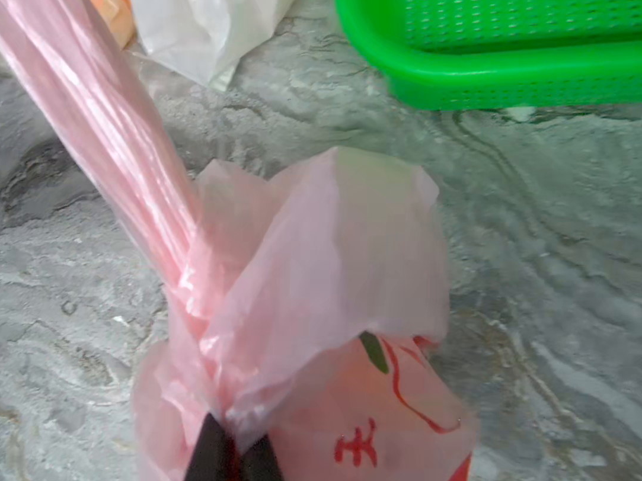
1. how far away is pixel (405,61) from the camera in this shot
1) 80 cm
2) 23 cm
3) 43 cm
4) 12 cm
2) 23 cm
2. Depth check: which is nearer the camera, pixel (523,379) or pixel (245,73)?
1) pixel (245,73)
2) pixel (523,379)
2) pixel (523,379)
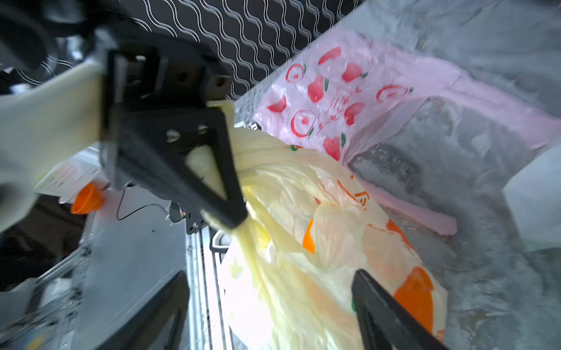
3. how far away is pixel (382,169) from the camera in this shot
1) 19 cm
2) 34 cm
2) 34 cm
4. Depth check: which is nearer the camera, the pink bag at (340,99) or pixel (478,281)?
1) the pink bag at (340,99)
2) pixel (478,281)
2) pixel (478,281)
